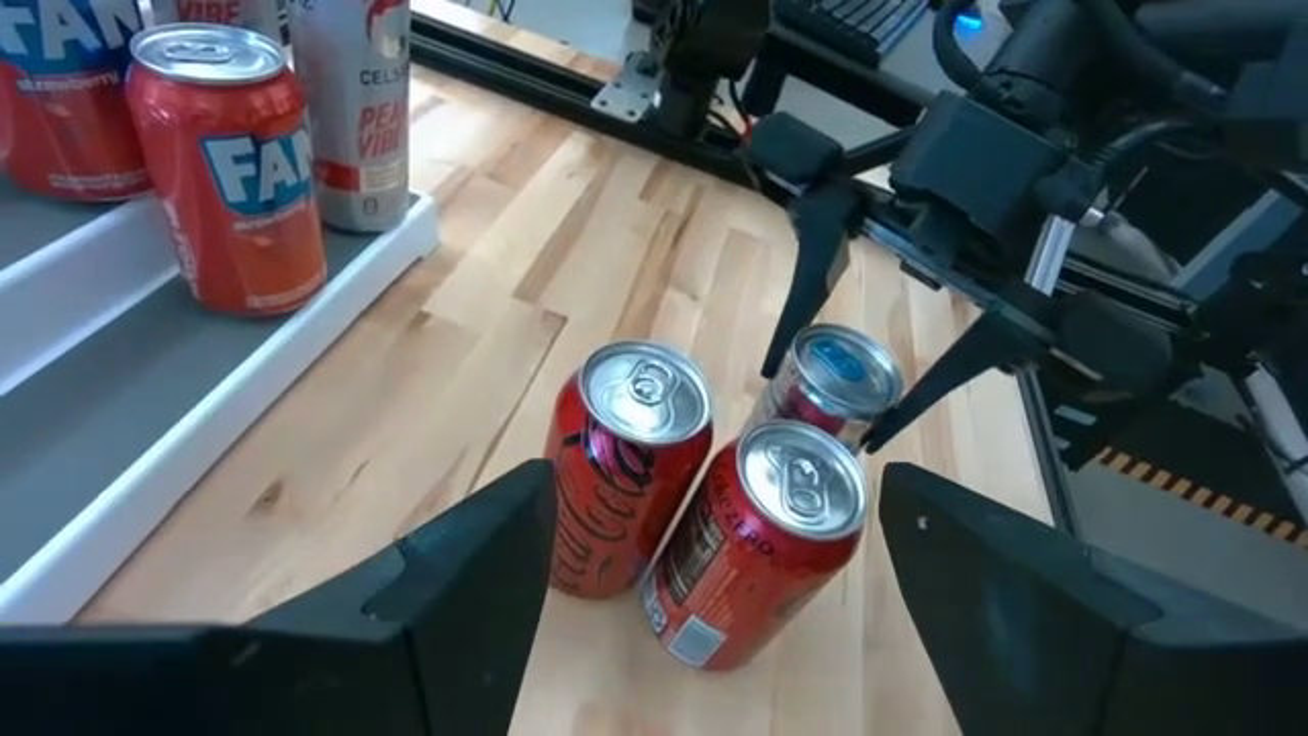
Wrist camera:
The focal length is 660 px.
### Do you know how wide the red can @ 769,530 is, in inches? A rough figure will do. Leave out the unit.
2

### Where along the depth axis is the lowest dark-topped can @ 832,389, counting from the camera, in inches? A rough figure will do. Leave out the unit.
11

